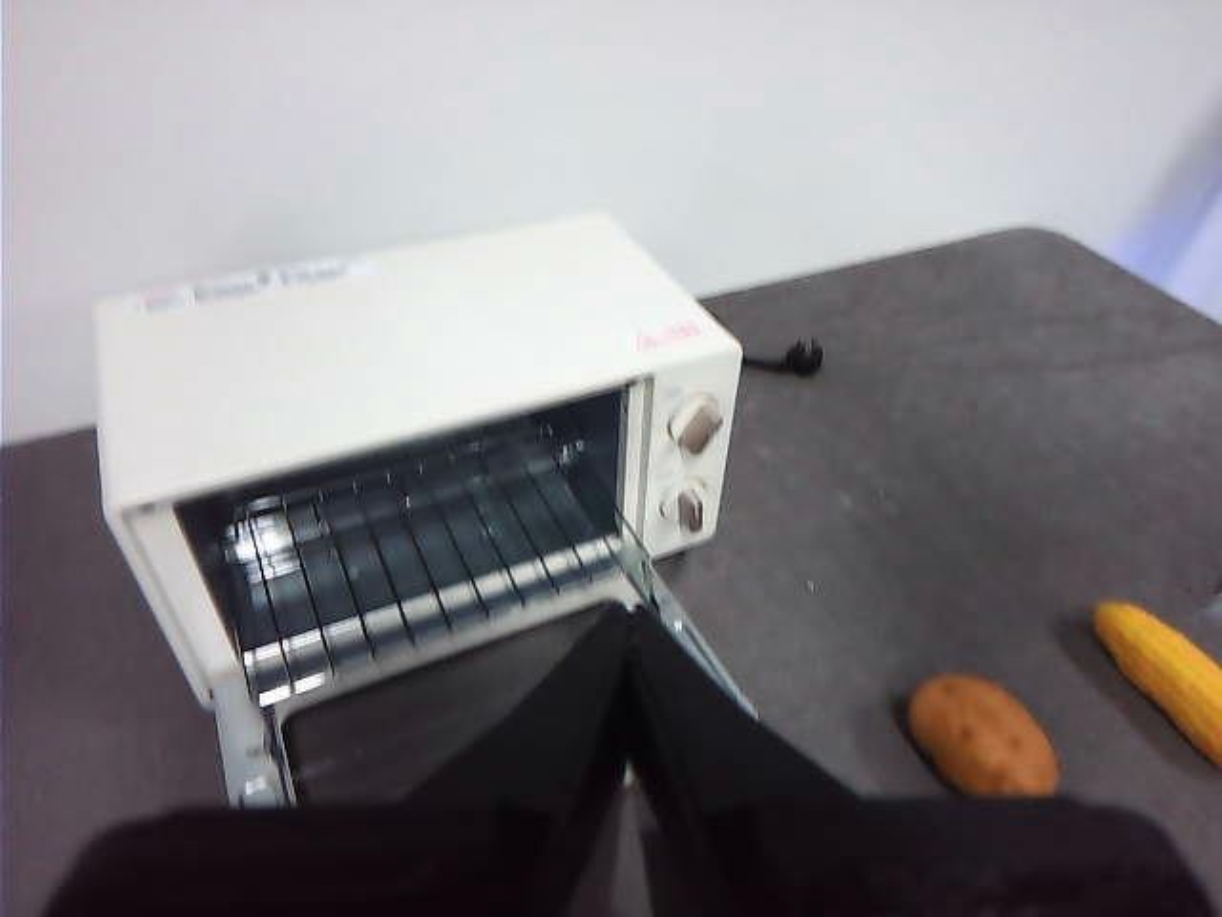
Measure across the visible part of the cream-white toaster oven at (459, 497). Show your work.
Physical size ≈ 35.5 cm
Opposite edges: (131, 564), (726, 444)
Size in the image = √((726 − 131)² + (564 − 444)²) = 607 px
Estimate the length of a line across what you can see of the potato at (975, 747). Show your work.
Physical size ≈ 6.5 cm
Opposite edges: (942, 774), (1027, 706)
Size in the image = √((1027 − 942)² + (774 − 706)²) = 109 px
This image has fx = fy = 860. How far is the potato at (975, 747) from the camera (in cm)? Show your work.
Depth = focal length × physical size / size in the image = 860 × 6.5 / 109 = 51.3 cm
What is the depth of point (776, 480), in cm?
74.8
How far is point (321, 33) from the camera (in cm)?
66.4
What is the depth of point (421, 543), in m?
0.63
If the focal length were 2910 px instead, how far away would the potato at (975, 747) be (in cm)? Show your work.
Depth = focal length × physical size / size in the image = 2910 × 6.5 / 109 = 173.5 cm
